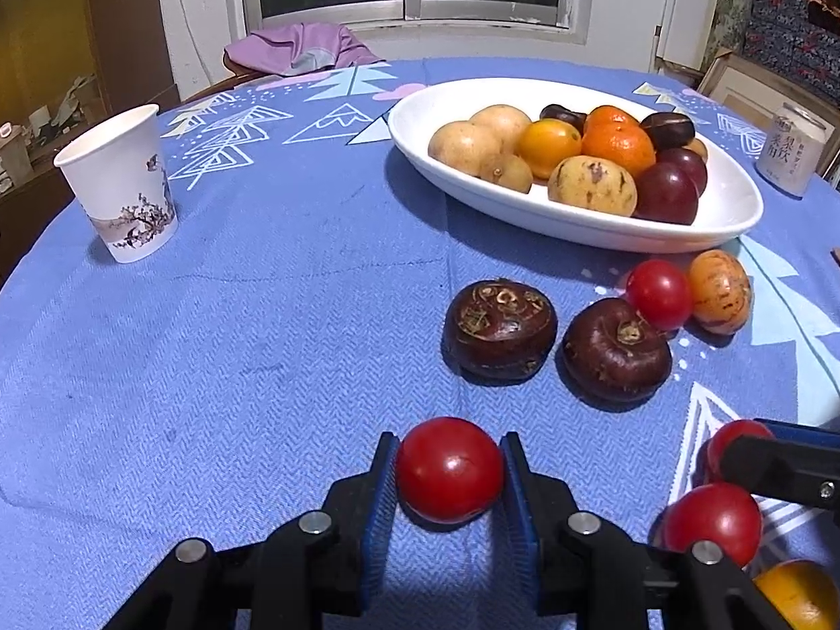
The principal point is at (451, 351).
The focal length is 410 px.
Please provide the camera-relative position of the paper cup as an (x, y, z) triple in centimetres, using the convention x forward, y left, z up.
Answer: (15.2, 18.1, 9.6)
